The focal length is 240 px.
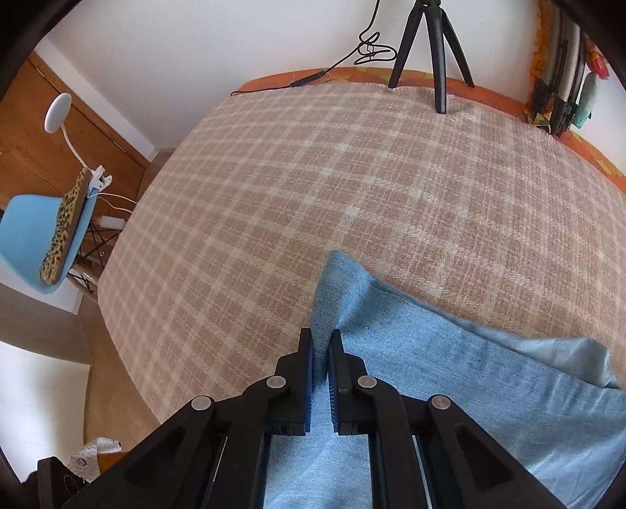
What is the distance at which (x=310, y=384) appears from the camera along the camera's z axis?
0.081 metres

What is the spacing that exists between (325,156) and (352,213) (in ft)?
0.276

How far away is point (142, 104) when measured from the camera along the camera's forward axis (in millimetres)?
728

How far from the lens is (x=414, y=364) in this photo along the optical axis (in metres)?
0.142

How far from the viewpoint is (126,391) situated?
29.17 inches

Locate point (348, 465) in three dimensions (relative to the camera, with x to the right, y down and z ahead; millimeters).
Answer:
(24, 141, 132)

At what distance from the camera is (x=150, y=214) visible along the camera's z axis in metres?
0.340

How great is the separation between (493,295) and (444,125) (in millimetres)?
199

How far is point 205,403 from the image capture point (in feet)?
0.201

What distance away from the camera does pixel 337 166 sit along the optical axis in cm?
23.2

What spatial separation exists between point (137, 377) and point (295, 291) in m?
0.242

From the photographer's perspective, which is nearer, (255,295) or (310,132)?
(255,295)

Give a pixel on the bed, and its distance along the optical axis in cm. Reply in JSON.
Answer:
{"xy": [313, 175], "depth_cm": 23.7}

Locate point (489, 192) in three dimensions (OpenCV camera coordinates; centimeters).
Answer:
(16.1, -7.2, 17.5)

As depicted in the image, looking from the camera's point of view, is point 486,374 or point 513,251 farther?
point 513,251

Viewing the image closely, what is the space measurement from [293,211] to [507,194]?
0.212m

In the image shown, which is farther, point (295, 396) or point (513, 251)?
point (513, 251)

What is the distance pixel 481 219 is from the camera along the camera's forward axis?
0.170m
